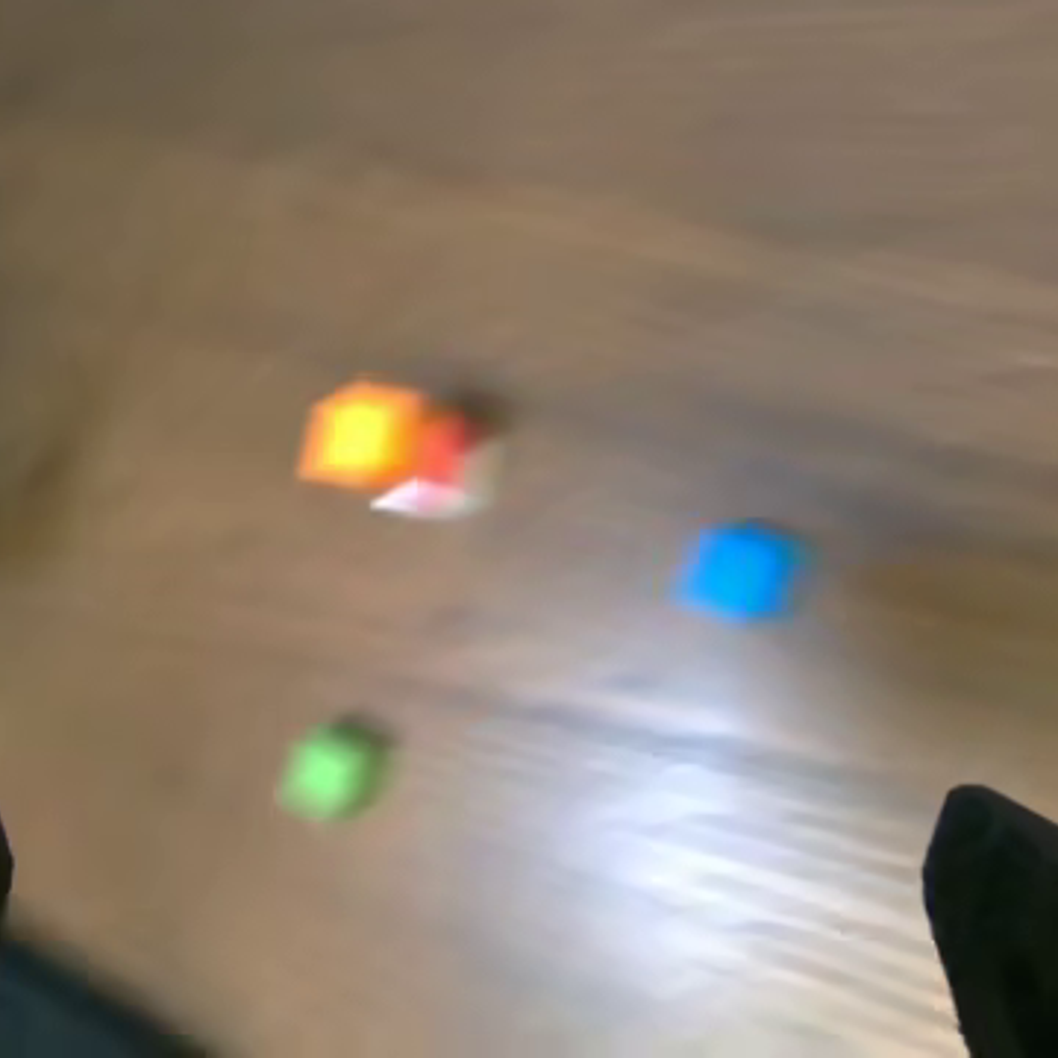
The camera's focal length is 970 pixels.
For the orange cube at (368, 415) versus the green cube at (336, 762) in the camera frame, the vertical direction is up.
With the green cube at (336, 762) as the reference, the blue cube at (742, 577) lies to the right in the picture.
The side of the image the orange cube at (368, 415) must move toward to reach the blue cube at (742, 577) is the right.
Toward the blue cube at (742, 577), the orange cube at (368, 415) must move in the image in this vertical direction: down.
